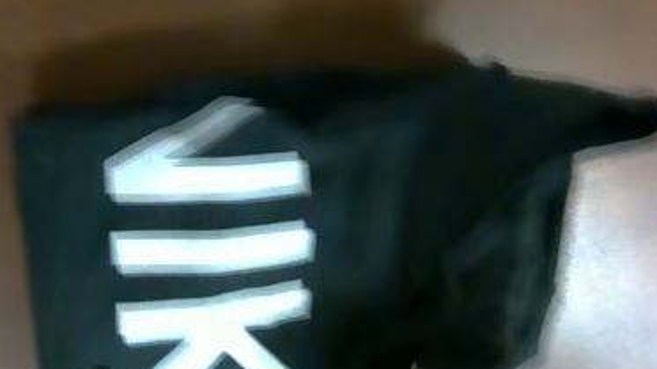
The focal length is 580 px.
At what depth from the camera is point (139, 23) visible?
25.4 centimetres

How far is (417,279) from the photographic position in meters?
0.284

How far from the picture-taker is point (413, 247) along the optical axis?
11.10 inches

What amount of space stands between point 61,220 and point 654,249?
1.199 ft

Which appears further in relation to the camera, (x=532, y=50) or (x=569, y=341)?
(x=569, y=341)

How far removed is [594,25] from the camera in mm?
345

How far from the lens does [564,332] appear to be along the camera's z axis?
0.385 meters

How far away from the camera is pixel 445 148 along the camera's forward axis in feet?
0.886

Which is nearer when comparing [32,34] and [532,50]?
[32,34]

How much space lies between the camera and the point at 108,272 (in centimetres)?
23.8

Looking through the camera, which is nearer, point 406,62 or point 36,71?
point 36,71

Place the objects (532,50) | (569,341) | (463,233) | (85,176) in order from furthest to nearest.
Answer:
(569,341) → (532,50) → (463,233) → (85,176)

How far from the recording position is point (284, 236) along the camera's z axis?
0.859 ft

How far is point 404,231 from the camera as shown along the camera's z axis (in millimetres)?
281

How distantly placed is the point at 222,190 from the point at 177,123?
3.4 centimetres

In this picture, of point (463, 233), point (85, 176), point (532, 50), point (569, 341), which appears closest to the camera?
point (85, 176)

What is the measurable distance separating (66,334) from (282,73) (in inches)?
6.17

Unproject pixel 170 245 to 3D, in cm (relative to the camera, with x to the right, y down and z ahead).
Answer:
(-6.9, 2.6, 24.4)

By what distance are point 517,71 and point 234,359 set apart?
217 millimetres

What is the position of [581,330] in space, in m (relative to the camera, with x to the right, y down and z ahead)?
(0.163, 0.095, 0.389)

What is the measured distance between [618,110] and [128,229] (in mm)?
206

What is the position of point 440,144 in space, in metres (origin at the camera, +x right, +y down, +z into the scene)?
(0.050, -0.018, 0.271)

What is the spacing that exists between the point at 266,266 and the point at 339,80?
9.7 centimetres
